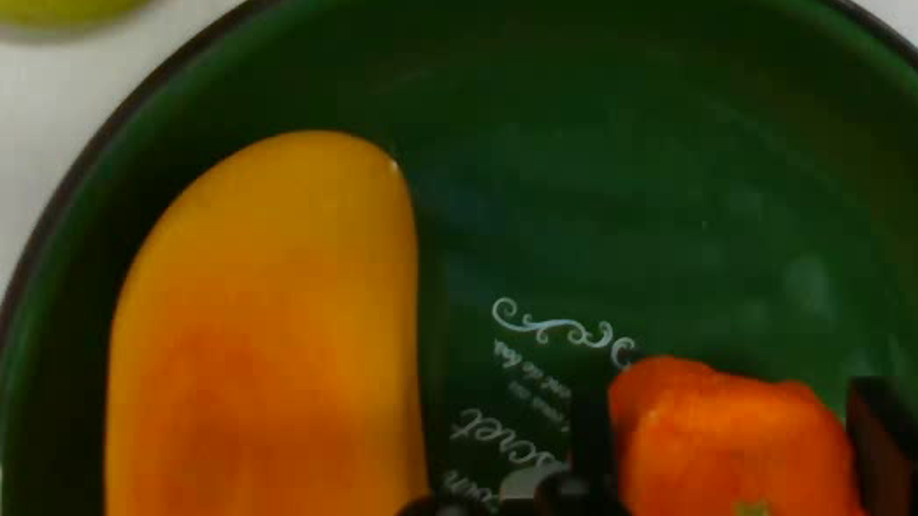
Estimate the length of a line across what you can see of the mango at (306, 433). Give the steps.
Actual span ≈ 5.6 cm
Opposite edges: (105, 443), (420, 428)
Span in pixels = √((420 − 105)² + (443 − 428)²) = 315 px
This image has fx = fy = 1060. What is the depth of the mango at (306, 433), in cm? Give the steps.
Distance = focal length × actual span ÷ span in pixels = 1060 × 5.6 ÷ 315 = 18.8 cm
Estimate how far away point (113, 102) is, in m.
0.24
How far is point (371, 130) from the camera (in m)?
0.23
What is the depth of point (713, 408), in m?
0.18
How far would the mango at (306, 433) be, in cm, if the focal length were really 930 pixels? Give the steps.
Distance = focal length × actual span ÷ span in pixels = 930 × 5.6 ÷ 315 = 16.5 cm
